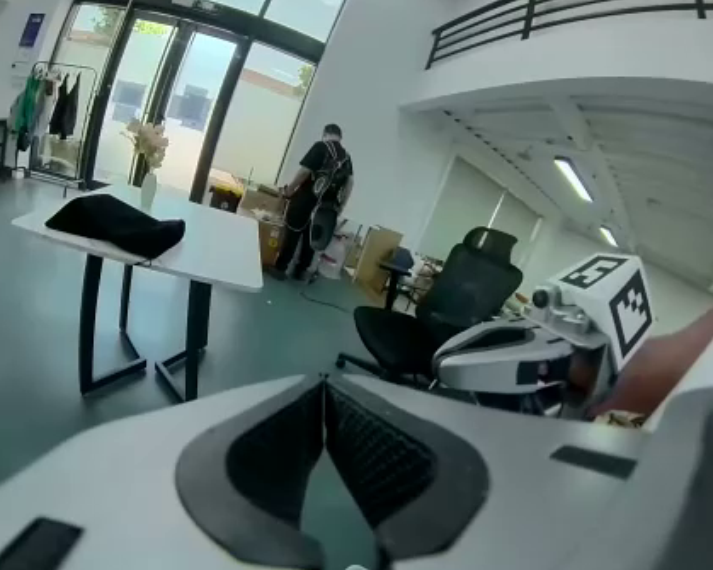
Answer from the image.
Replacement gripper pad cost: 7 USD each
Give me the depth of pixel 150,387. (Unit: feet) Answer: 3.0 ft.
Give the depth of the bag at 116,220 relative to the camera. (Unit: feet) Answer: 1.6 ft.
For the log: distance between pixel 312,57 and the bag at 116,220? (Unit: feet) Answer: 11.3 ft.
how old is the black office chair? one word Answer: Unknown
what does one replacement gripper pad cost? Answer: One replacement gripper pad costs 7 USD.
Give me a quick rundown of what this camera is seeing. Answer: It's a bright indoor space with white walls, a greenish floor and tall glass doors at the back. A white table with black legs stands on the left with a vase of flowers and a black cloth-like item on it, and a person in dark clothes stands beyond it facing away. Gripper jaws fill the bottom of the frame, with a black office chair and another device carrying black-and-white markers on the right.
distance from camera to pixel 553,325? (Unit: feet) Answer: 0.7 ft.
